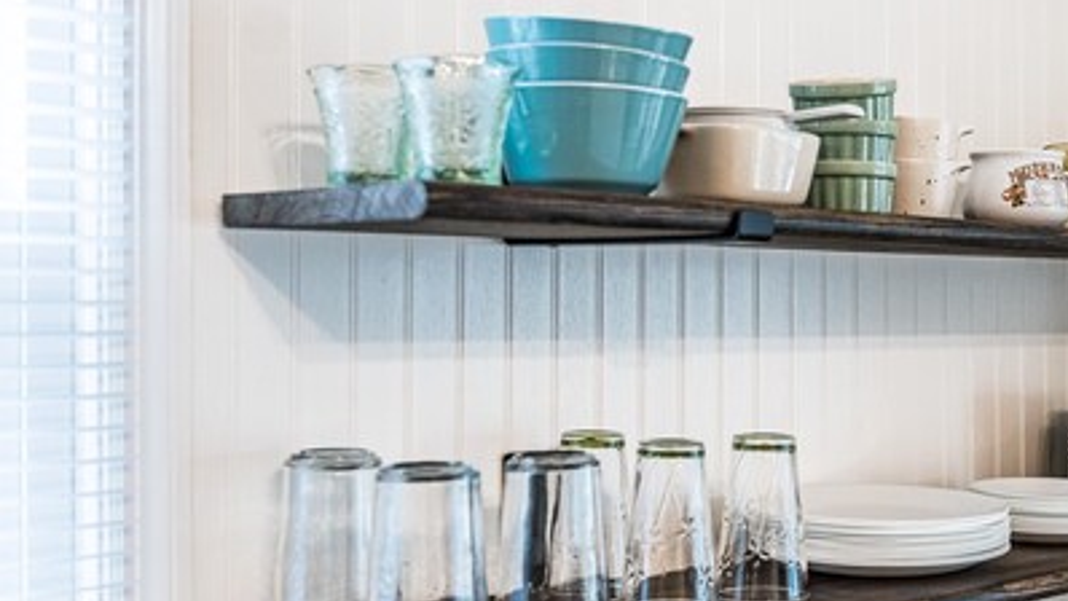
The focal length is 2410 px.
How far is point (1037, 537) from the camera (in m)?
2.496
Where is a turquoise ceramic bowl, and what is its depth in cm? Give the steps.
Position in the image: (586, 33)
Edge pixels: (487, 25), (693, 41)
Apparent size = sqrt((693 - 487)**2 + (41 - 25)**2) = 207 px
Real size ~ 16.7 cm
Distance = focal length * real size / apparent size = 2410 * 16.7 / 207 = 194.4 cm
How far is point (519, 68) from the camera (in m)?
1.946
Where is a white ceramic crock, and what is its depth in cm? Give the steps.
Position in the image: (741, 159)
Edge pixels: (666, 165), (814, 159)
Apparent size = sqrt((814 - 666)**2 + (165 - 159)**2) = 148 px
Real size ~ 12.8 cm
Distance = focal length * real size / apparent size = 2410 * 12.8 / 148 = 208.4 cm
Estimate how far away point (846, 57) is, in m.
2.499
